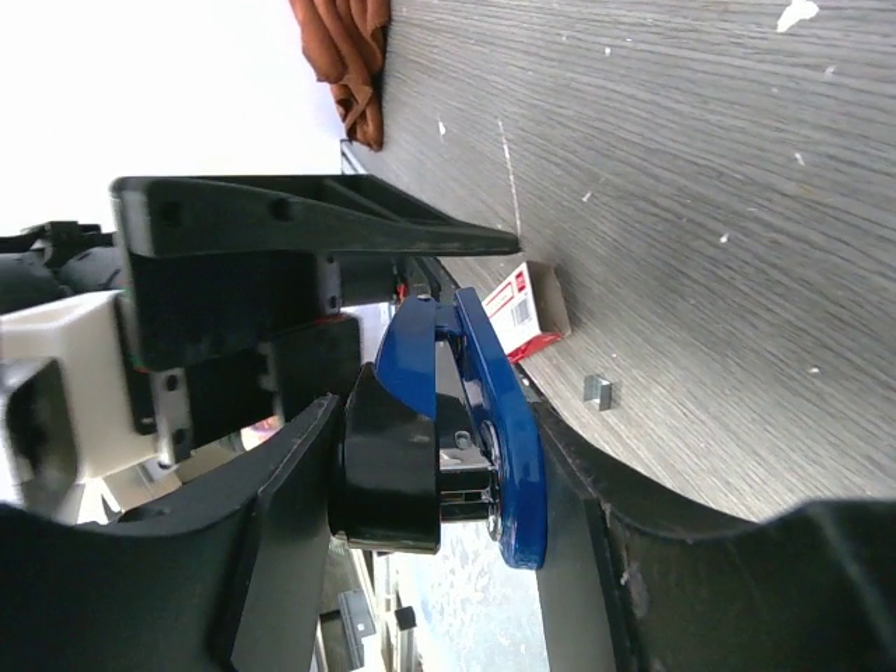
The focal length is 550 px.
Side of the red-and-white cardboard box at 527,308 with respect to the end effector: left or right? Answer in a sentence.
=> Aligning the TCP with the red-and-white cardboard box at 527,308 requires a shift to the right.
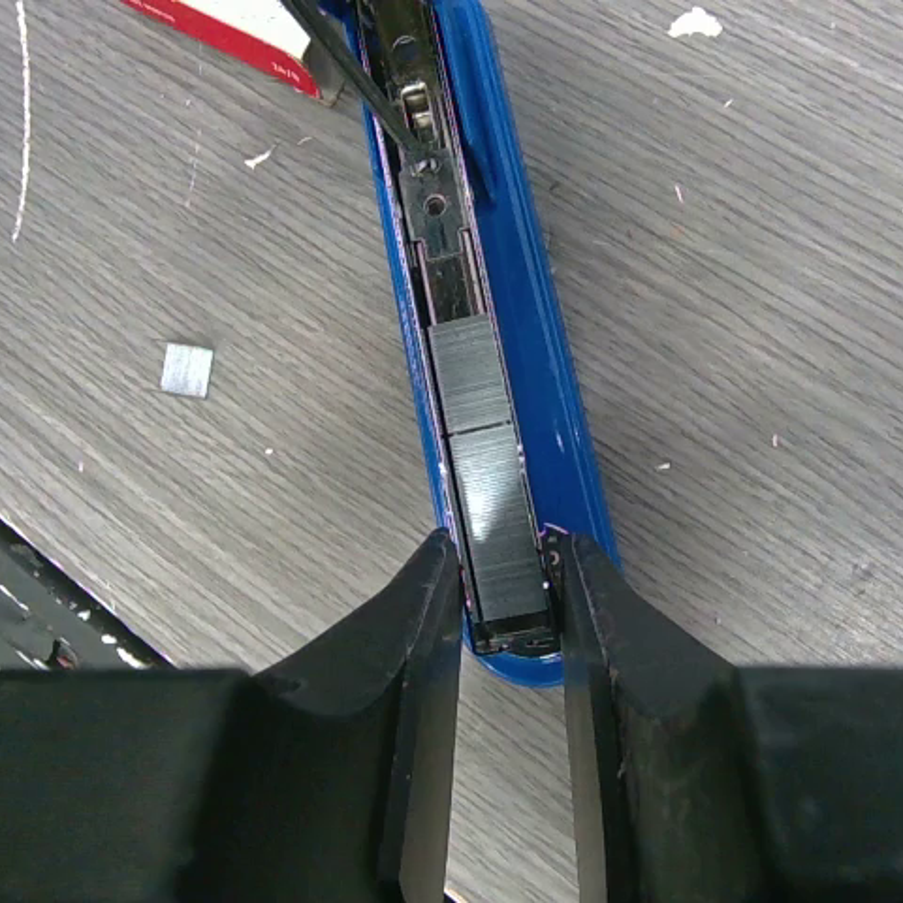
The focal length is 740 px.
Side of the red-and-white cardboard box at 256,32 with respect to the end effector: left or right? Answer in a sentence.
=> Aligning the TCP with the red-and-white cardboard box at 256,32 requires a shift to the left.
